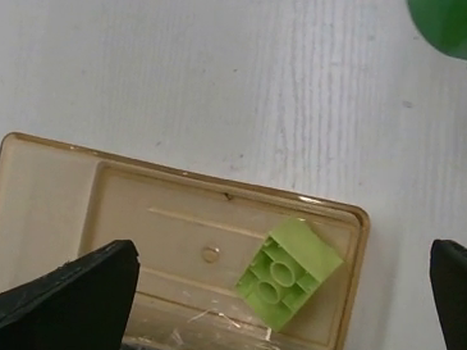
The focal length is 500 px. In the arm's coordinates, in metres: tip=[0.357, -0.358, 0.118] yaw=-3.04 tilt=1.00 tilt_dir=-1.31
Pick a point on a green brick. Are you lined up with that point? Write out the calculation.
Green brick: pixel (291, 266)
Going straight down, the gripper lands at: (324, 248)
Gap right in the image: about -0.014 m
Gap up in the image: about -0.008 m
Image right, in the arm's axes = (cos(yaw), sin(yaw)) = (cos(-3.04), sin(-3.04)) = (-0.995, -0.101)
Image up, in the arm's axes = (-sin(yaw), cos(yaw)) = (0.101, -0.995)
Move = gap right * image right + gap up * image up = -0.014 * (-0.995, -0.101) + (-0.008) * (0.101, -0.995) = (0.013, 0.009) m
Goal = tip + move = (0.357, -0.358) + (0.013, 0.009) = (0.370, -0.349) m
Distance to move = sqrt(0.013^2 + 0.009^2) = 0.016 m
Lined up (within 0.02 m)? 0.016 < 0.02, so yes
